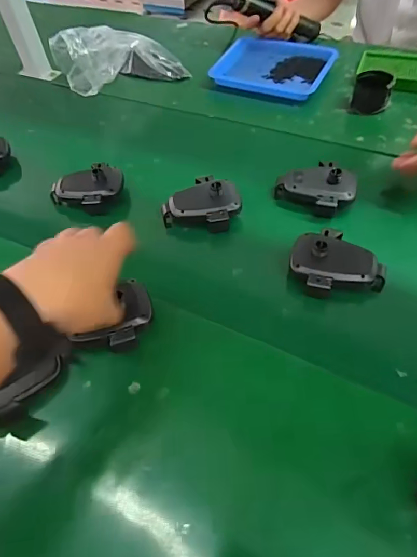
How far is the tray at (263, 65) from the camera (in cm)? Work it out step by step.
Opposite edges: (216, 61), (326, 75)
Physical span ≈ 22.8 cm
Span in pixels = √((326 − 216)² + (75 − 61)²) = 111 px
Focal length ≈ 390 px
Depth = focal length × physical span ÷ span in pixels = 390 × 22.8 ÷ 111 = 80.1 cm
